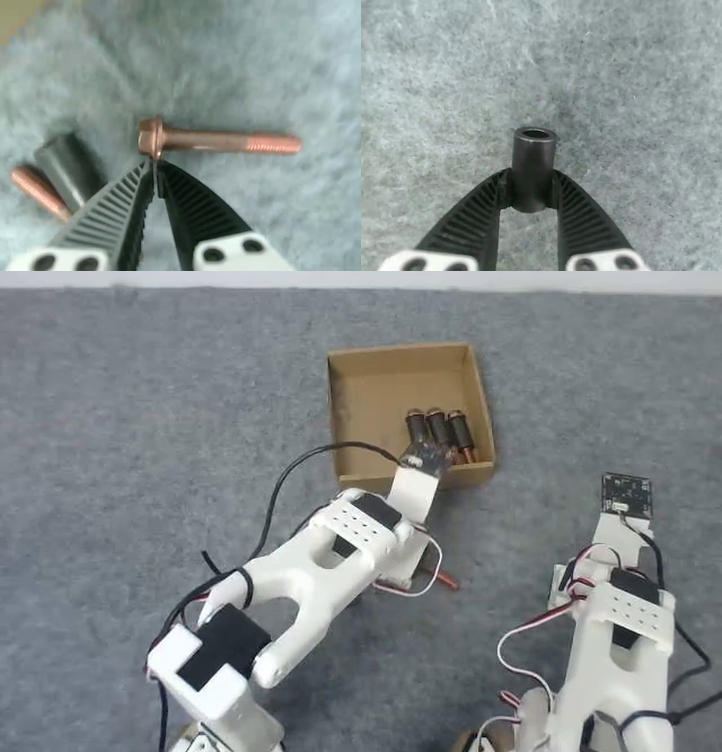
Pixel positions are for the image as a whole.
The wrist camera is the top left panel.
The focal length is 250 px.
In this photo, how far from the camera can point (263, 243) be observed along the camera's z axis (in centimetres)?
7.6

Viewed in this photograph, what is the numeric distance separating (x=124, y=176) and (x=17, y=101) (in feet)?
0.186

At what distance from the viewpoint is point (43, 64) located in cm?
10.5

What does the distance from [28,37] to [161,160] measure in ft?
0.240

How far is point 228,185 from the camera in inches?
4.77

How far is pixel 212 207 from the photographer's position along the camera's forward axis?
0.308ft

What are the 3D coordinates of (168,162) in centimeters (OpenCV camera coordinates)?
(-0.5, 1.2, 11.7)

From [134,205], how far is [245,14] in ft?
0.268

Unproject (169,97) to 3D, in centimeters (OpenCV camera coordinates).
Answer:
(-0.4, -1.7, 10.7)

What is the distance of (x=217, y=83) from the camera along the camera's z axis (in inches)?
4.08

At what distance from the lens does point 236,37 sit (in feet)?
0.319

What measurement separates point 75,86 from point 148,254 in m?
0.093

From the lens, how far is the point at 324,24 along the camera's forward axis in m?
0.098

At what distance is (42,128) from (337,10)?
130mm

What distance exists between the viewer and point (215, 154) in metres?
0.117

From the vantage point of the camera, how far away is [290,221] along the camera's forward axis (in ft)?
0.418

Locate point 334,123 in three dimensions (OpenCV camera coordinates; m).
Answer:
(0.067, -0.006, 0.111)
